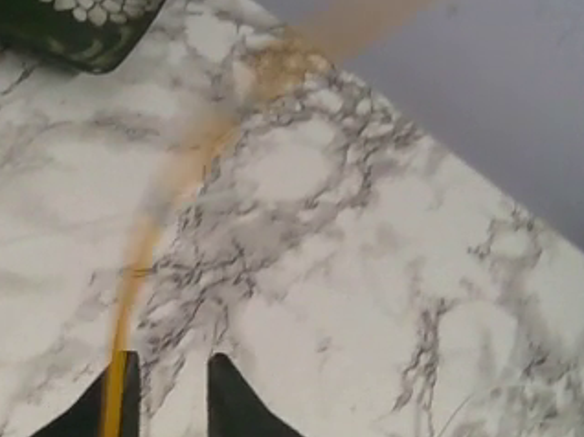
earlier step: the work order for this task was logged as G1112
Compared with the dark flower-patterned tray at x=129, y=4, is the point at x=221, y=346 closer to the camera? True or false?
Answer: true
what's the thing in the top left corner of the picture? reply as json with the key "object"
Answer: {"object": "dark green tray or dish with a pale flower pattern"}
Which one's further back, the point at x=515, y=59 or the point at x=226, y=50?
Answer: the point at x=515, y=59
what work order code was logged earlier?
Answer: G1112
Need depth of the point at x=399, y=127 from the camera.
Answer: 57.2 cm
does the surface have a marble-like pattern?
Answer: yes, it does
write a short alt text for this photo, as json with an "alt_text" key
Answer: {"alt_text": "wrist camera view of dark gripper fingers over a white and grey marbled surface, with a blurry orange streak running up the frame"}
